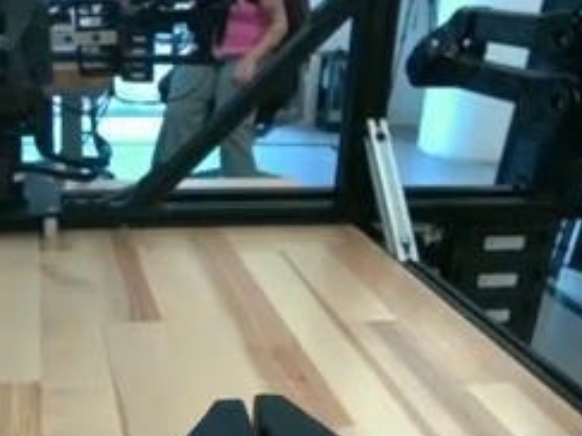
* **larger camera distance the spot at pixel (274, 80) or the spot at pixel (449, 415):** spot at pixel (274, 80)
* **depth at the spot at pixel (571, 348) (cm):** 274.5
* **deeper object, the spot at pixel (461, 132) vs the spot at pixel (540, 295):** spot at pixel (461, 132)
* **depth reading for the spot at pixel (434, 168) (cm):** 431.2
